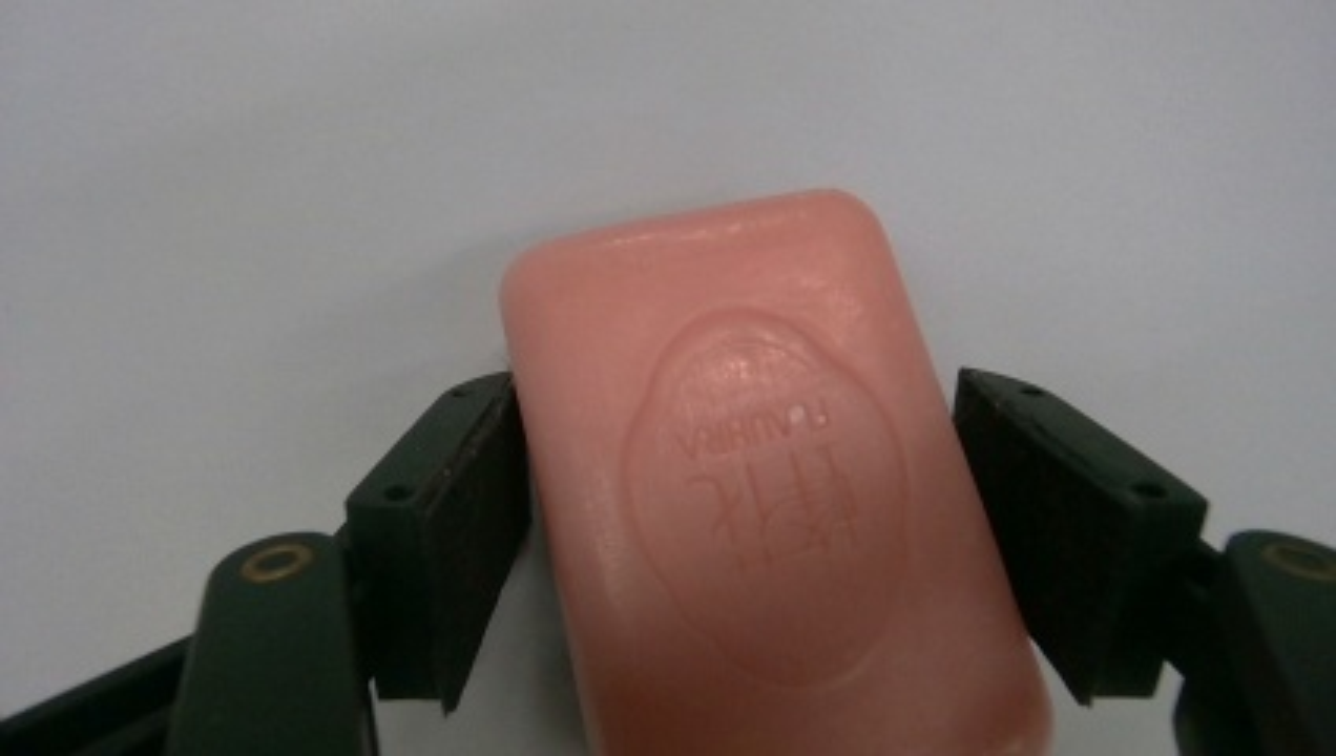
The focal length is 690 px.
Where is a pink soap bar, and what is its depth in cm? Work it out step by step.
Pixel: (795, 625)
Opposite edges: (553, 546), (963, 461)
Size in the image = √((963 − 553)² + (546 − 461)²) = 419 px
Physical size ≈ 4.5 cm
Depth = focal length × physical size ÷ size in the image = 690 × 4.5 ÷ 419 = 7.4 cm
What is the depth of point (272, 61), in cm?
12.4
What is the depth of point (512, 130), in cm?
12.2
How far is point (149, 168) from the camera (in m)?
0.12
